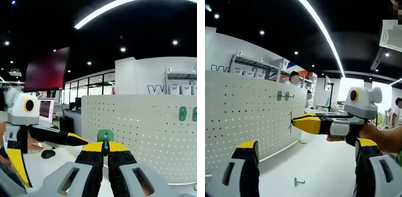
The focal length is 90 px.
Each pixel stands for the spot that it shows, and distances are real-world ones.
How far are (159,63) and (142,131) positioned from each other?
2.79 m

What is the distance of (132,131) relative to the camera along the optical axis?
0.28 m

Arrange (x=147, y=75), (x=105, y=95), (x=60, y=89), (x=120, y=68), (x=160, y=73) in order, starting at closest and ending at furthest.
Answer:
(x=105, y=95) → (x=60, y=89) → (x=160, y=73) → (x=147, y=75) → (x=120, y=68)

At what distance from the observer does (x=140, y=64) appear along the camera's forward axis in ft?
8.19

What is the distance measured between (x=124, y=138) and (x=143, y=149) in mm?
89

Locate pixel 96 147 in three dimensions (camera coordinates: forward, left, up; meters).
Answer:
(0.087, 0.003, -0.055)

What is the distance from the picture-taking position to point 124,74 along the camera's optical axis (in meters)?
2.65

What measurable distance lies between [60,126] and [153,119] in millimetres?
2829

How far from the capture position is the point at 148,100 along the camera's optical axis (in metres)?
0.25

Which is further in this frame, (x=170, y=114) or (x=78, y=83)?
(x=78, y=83)

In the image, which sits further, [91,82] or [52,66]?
[91,82]

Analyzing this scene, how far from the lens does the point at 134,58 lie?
8.404 feet

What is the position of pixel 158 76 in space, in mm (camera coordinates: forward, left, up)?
(2100, -1790, 674)

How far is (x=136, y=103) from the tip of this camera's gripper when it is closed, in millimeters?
191

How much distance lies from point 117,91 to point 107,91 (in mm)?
1130

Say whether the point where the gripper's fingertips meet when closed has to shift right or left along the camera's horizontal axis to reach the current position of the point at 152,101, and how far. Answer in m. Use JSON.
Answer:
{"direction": "right", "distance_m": 0.150}

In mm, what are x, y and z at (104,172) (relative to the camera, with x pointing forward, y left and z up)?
(303, -22, -354)

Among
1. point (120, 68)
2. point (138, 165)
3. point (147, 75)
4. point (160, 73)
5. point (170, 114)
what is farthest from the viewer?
point (120, 68)

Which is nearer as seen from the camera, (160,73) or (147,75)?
(160,73)

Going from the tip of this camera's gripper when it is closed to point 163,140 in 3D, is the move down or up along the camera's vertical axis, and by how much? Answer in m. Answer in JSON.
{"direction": "down", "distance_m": 0.074}

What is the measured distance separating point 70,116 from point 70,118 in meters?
0.08

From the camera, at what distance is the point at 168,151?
17.7 cm

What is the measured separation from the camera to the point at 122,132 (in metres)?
0.31

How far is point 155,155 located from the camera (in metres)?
0.21

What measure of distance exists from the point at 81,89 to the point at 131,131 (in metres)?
5.20

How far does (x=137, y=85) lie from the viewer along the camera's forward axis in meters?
2.50

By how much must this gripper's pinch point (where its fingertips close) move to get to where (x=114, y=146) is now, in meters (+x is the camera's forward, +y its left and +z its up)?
(-0.035, 0.003, 0.004)
